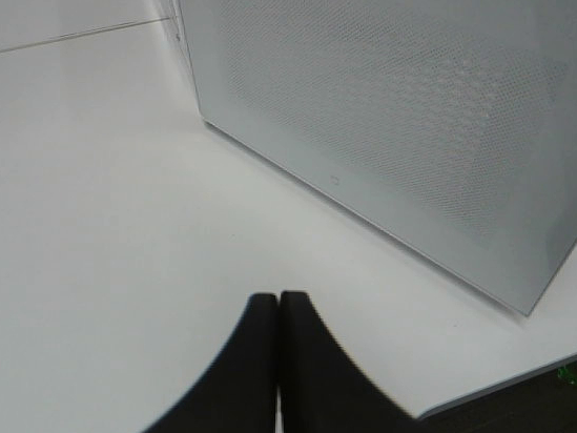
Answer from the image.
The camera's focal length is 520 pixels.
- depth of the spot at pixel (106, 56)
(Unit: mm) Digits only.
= 635
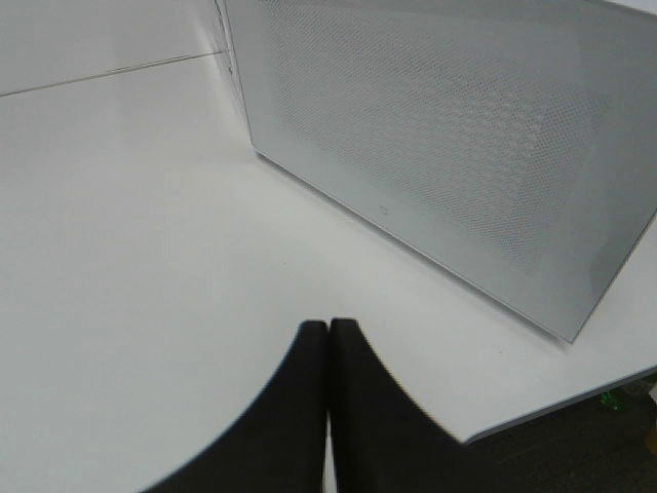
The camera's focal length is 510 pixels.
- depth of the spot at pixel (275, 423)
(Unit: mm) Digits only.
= 75
